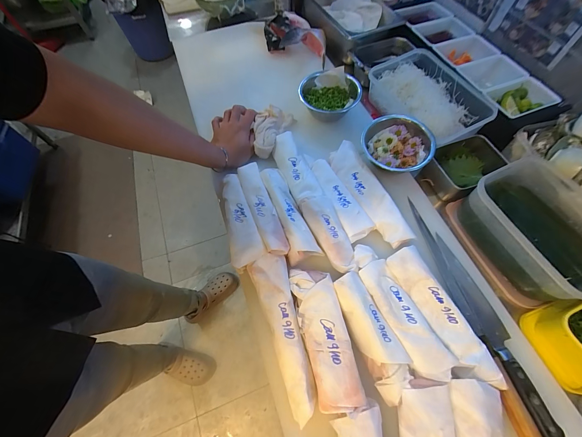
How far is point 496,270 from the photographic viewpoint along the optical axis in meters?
0.476

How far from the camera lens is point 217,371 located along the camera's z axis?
114.8cm

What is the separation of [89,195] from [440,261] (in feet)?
6.205

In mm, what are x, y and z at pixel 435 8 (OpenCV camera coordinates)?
(404, -587, 713)

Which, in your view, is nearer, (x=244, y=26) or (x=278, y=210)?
(x=278, y=210)

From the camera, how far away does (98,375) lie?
0.547m

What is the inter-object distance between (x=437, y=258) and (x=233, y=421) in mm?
1118

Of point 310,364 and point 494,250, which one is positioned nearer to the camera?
point 310,364

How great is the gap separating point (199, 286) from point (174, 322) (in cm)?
19.7

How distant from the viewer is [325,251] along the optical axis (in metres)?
0.435

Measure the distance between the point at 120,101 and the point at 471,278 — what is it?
602 mm

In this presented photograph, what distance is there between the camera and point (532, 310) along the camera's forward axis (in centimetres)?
43.0

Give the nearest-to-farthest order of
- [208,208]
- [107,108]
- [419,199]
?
1. [107,108]
2. [419,199]
3. [208,208]

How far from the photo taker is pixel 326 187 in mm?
497

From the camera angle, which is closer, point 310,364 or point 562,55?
point 310,364

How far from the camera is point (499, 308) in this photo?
42.5 cm

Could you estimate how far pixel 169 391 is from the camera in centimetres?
112.1

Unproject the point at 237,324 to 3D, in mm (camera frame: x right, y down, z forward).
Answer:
(-254, 506, 1219)

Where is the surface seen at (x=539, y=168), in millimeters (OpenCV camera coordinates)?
(448, -90, 460)

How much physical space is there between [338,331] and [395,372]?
0.088m

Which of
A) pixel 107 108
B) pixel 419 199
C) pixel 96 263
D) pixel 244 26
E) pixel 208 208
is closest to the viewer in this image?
pixel 107 108

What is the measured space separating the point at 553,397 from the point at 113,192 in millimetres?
1963

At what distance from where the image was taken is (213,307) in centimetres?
125.1
